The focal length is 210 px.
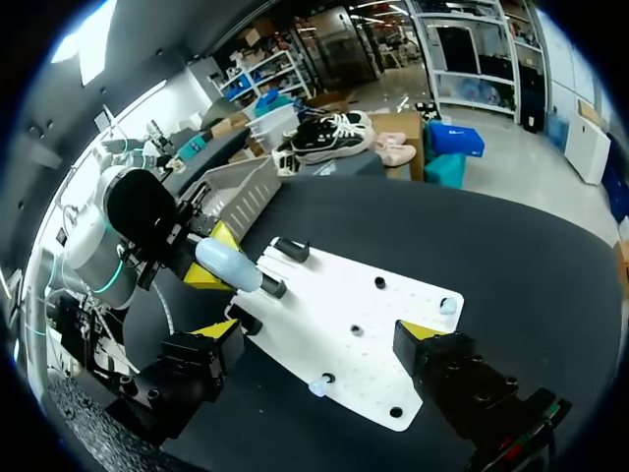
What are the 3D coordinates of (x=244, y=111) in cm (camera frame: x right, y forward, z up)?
(-97.1, 215.8, 176.2)

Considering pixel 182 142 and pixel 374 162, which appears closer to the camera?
pixel 374 162

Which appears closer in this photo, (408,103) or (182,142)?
(408,103)

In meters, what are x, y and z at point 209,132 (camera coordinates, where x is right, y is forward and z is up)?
(-1.685, 2.530, 1.774)

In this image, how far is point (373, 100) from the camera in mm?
2749

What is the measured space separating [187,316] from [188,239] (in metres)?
0.249

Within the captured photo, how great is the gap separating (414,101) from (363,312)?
3338 millimetres

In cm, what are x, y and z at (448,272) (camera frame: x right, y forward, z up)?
(15.5, 21.3, -3.1)

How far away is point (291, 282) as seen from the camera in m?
0.284

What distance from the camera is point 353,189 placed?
1.203ft

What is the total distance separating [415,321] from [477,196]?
0.746ft

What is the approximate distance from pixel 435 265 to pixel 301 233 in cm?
21.7

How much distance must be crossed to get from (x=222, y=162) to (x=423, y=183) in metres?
1.287

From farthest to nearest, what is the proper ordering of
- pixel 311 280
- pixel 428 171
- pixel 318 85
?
pixel 318 85, pixel 428 171, pixel 311 280

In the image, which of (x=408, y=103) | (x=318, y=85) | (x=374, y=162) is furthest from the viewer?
(x=318, y=85)

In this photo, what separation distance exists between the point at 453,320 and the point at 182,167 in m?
1.892

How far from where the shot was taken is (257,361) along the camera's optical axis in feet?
0.779

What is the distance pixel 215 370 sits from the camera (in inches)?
2.53

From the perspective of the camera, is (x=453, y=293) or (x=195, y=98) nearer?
(x=453, y=293)

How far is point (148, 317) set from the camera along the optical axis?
39.6 centimetres

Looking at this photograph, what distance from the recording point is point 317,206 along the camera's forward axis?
1.226 feet

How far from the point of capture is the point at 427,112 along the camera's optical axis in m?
1.114

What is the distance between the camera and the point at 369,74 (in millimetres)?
3499
